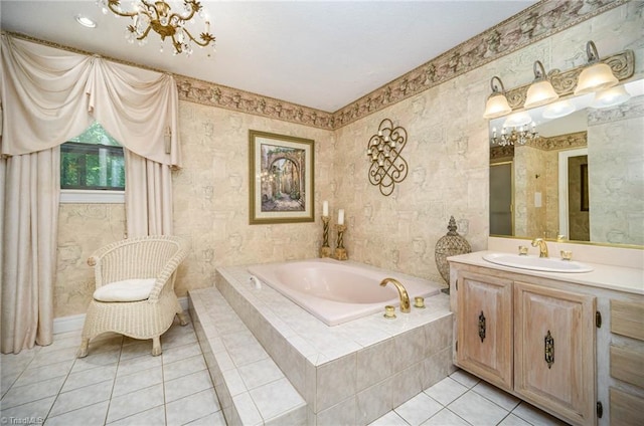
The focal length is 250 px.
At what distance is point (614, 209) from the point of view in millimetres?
1411

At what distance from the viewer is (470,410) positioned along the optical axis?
141 centimetres

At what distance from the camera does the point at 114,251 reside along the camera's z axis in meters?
2.15

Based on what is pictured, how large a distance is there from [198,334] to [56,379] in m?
0.84

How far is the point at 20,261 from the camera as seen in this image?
76.7 inches

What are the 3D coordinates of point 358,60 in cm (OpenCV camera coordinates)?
(35, -144, 235)

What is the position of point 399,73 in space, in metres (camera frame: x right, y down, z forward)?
(0.81, -1.45, 2.59)

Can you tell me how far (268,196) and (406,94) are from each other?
6.44 feet

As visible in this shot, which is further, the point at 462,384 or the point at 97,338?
the point at 97,338

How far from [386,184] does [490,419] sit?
2.09m

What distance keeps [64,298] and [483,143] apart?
384 cm

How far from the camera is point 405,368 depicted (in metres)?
1.45

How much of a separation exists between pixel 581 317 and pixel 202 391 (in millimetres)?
2086

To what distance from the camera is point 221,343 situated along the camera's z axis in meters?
1.71

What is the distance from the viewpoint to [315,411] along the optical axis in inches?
44.2

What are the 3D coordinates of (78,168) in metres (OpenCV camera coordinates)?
(-2.23, -0.41, 2.29)

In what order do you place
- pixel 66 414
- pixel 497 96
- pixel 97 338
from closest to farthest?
pixel 66 414 < pixel 497 96 < pixel 97 338

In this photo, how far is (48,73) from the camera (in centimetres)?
201

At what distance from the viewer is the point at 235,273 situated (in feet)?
8.75

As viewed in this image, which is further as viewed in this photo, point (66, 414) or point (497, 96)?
point (497, 96)

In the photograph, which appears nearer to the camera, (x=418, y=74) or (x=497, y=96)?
(x=497, y=96)

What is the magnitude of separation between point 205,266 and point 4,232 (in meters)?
1.51

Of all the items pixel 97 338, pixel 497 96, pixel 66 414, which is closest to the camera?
pixel 66 414
